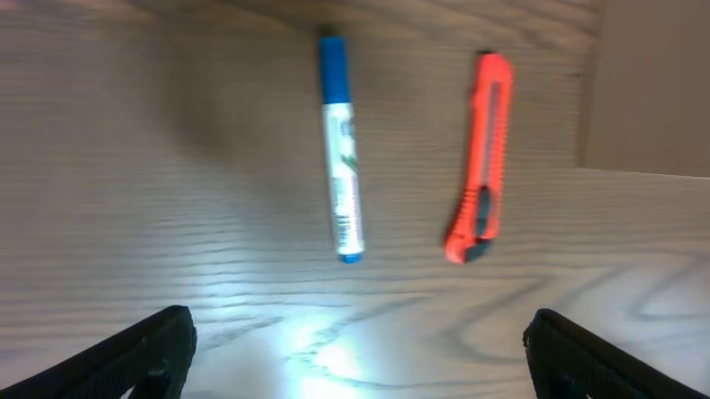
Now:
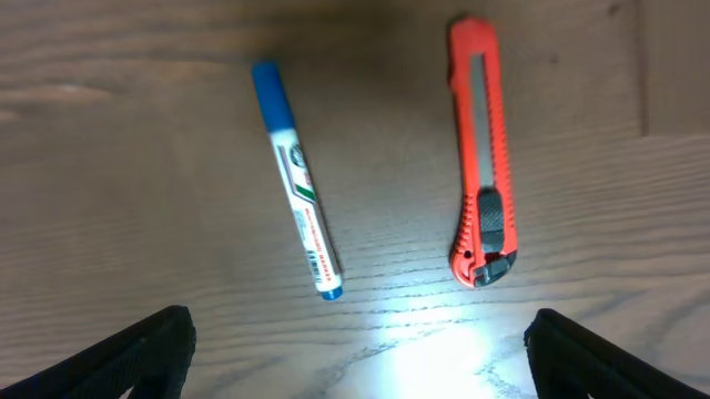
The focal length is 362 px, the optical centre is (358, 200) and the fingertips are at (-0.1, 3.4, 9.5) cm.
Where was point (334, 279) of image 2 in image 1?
[360, 245]
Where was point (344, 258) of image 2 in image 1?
[365, 227]
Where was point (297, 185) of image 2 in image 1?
[342, 155]
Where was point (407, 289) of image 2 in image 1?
[406, 260]
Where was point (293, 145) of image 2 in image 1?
[346, 119]
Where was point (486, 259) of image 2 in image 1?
[474, 242]
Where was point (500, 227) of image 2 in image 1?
[486, 218]
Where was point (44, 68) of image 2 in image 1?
out of view
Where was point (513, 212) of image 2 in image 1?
[499, 207]
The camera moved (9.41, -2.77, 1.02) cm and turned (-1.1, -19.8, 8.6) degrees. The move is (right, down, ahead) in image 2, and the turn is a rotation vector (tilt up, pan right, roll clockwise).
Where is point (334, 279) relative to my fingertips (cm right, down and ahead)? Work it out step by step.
Match in image 1: (360, 245)
Lens distortion: small
Without the rotation = (360, 245) rotated by (1.1, 19.8, -8.6) degrees = (497, 230)
Shift in x = 497 - 334 = 163 px
Pixels from centre = 497 - 358 = 139 px
Depth = (focal length * move right - pixels from centre * move ahead) / shift = (362 * 9.41 - 139 * 1.02) / 163 = (3406.42 - 141.78) / 163 = 3264.64 / 163 = 20.0 cm
Right of the camera = (x - centre x) * depth / focal length = (334 - 358) * 20.0 / 362 = -1.3 cm
Down from the camera = (y - centre y) * depth / focal length = (279 - 200) * 20.0 / 362 = 4.4 cm
Offset = (right, down, depth) - fingertips = (-1.3, 4.4, 20.0) - (-0.1, 3.4, 9.5) = (-1.2, 1.0, 10.5) cm
Between the fingers? no
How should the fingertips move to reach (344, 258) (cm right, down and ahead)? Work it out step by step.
Match in image 1: (365, 227)
Lens distortion: small
Without the rotation = (365, 227) rotated by (1.1, 19.8, -8.6) degrees = (500, 210)
Shift in x = 500 - 344 = 156 px
Pixels from centre = 500 - 358 = 142 px
Depth = (focal length * move right - pixels from centre * move ahead) / shift = (362 * 9.41 - 142 * 1.02) / 156 = (3406.42 - 144.84) / 156 = 3261.58 / 156 = 20.9 cm
Right of the camera = (x - centre x) * depth / focal length = (344 - 358) * 20.9 / 362 = -0.8 cm
Down from the camera = (y - centre y) * depth / focal length = (258 - 200) * 20.9 / 362 = 3.3 cm
Offset = (right, down, depth) - fingertips = (-0.8, 3.3, 20.9) - (-0.1, 3.4, 9.5) = (-0.7, -0.1, 11.4) cm
Between the fingers? no
